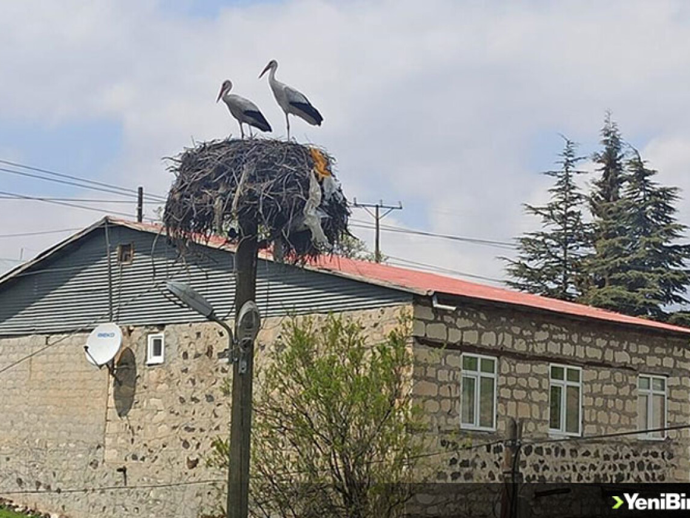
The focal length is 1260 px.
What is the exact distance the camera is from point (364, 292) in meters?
18.0

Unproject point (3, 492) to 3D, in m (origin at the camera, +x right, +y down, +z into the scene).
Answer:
(-6.31, 4.31, 23.23)

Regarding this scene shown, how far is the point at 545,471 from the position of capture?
1909cm

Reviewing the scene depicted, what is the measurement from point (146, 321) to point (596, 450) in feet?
25.3

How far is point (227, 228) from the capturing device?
1395 centimetres

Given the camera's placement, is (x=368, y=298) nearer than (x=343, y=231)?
No

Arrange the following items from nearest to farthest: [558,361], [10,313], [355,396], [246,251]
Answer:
[246,251] < [355,396] < [558,361] < [10,313]

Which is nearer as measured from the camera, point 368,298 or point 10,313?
point 368,298

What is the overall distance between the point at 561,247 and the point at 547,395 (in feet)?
61.6

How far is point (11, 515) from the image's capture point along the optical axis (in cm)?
2220

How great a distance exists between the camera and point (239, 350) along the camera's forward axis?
12940 mm

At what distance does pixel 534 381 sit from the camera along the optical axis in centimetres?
1894

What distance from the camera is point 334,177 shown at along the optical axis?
14453 millimetres

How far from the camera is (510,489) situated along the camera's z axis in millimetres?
14963

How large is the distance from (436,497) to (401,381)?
1.74 m

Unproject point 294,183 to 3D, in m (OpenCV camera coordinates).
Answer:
(-0.56, -0.83, 13.80)

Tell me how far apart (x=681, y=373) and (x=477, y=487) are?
570cm

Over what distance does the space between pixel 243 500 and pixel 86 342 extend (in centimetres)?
975

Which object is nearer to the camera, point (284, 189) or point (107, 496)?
point (284, 189)

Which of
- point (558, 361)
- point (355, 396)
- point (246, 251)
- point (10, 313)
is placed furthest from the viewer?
point (10, 313)

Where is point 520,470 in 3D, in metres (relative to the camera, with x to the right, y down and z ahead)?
(2.58, 3.10, 18.48)

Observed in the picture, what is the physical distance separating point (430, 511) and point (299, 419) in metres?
2.24

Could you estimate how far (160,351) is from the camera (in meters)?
20.9
